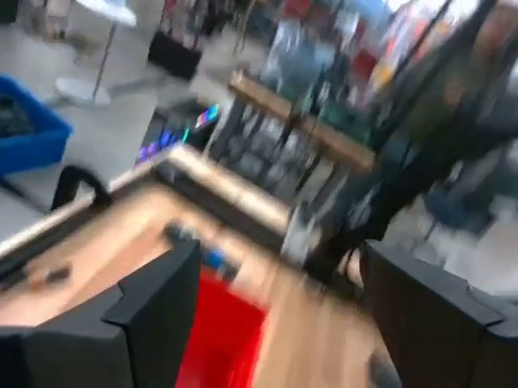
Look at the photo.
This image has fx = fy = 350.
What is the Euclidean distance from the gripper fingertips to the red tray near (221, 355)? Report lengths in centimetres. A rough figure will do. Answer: 37
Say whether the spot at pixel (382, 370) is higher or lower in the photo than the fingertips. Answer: lower
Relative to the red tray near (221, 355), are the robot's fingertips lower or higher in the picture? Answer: higher
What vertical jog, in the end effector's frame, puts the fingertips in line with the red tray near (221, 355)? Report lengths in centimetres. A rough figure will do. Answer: down: 28
